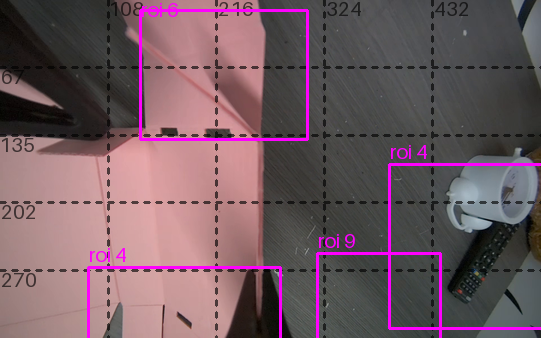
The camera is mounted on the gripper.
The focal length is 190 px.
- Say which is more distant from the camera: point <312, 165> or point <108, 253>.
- Point <312, 165>.
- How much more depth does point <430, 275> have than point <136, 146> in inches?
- ~4.9 in.
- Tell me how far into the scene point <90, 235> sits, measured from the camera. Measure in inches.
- ~5.4 in.
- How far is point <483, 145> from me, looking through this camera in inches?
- ~10.9 in.
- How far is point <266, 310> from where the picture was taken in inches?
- ~2.7 in.
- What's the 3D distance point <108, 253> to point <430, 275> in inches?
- ~15.3 in.
